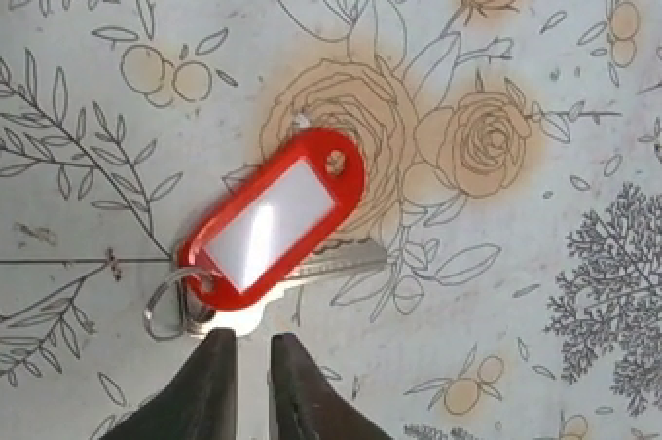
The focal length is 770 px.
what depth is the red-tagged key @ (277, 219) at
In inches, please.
approximately 6.5 inches
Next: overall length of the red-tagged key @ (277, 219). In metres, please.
approximately 0.048 metres
